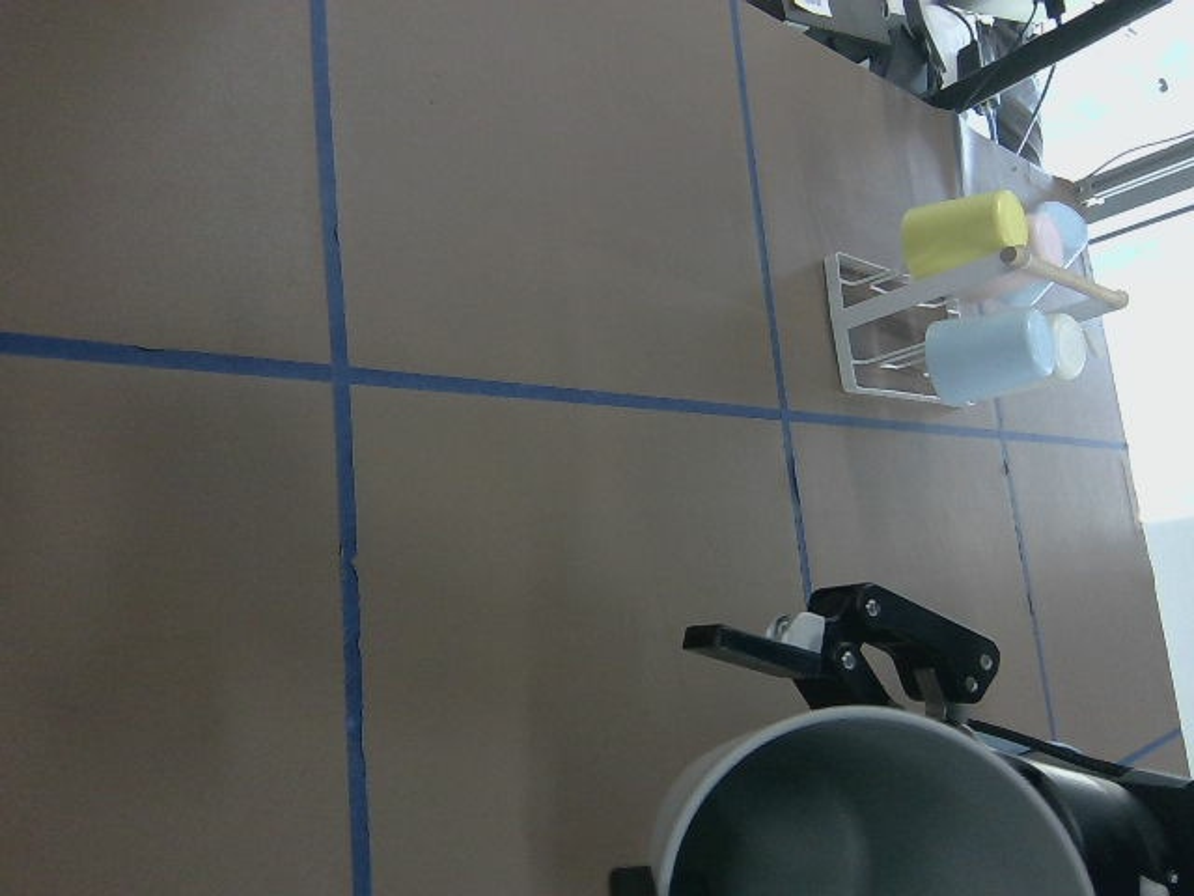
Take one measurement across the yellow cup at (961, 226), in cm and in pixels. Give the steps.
Real span ≈ 5.6 cm
Edge pixels: (953, 199), (972, 260)
Span in pixels = √((972 - 953)² + (260 - 199)²) = 64 px
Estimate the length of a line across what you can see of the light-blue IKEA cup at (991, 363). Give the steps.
Real span ≈ 6.6 cm
Edge pixels: (985, 318), (996, 393)
Span in pixels = √((996 - 985)² + (393 - 318)²) = 76 px
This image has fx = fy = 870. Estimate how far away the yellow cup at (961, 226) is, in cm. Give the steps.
Distance = focal length · real span / span in pixels = 870 · 5.6 / 64 = 76.1 cm
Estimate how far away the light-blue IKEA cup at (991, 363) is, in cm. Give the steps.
Distance = focal length · real span / span in pixels = 870 · 6.6 / 76 = 75.6 cm
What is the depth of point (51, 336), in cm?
39.0
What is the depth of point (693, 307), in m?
0.682
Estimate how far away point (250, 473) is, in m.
0.436
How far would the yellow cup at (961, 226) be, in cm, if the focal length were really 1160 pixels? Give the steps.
Distance = focal length · real span / span in pixels = 1160 · 5.6 / 64 = 101.5 cm
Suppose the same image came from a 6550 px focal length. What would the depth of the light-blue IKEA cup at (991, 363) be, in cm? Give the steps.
Distance = focal length · real span / span in pixels = 6550 · 6.6 / 76 = 568.8 cm
